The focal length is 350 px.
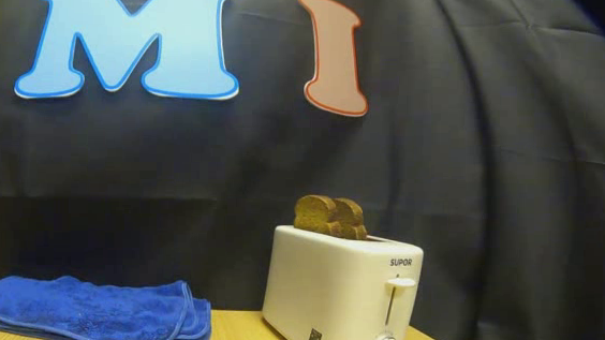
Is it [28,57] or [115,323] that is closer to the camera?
[115,323]

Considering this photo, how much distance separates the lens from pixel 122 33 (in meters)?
0.475

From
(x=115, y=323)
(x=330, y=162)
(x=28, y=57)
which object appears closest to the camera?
(x=115, y=323)

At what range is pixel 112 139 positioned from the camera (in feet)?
1.470

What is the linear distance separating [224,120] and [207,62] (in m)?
0.118

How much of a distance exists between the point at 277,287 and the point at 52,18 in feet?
2.035

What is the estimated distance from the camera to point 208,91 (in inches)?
20.65

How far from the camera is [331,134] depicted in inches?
24.60

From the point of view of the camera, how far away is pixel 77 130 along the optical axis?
42.6 centimetres

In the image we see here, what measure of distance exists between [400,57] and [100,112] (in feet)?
2.146

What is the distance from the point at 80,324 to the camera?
286mm

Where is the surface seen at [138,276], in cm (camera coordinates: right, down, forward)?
(-24.4, 18.2, 44.9)

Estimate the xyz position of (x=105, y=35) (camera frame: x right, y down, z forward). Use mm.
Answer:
(-283, -272, 462)

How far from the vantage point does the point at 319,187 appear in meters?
0.599

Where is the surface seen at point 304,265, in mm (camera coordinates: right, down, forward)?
(5, 131, 411)

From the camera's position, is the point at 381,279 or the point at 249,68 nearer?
the point at 381,279

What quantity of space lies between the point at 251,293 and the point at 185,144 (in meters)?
0.292

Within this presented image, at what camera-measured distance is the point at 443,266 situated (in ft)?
2.064

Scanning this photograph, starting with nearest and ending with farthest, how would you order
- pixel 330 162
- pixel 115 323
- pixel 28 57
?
pixel 115 323 < pixel 28 57 < pixel 330 162

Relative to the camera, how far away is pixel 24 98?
1.283ft

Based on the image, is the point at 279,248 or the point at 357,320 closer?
the point at 357,320

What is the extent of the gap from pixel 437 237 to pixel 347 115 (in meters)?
0.312

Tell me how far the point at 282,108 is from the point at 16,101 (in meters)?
0.432
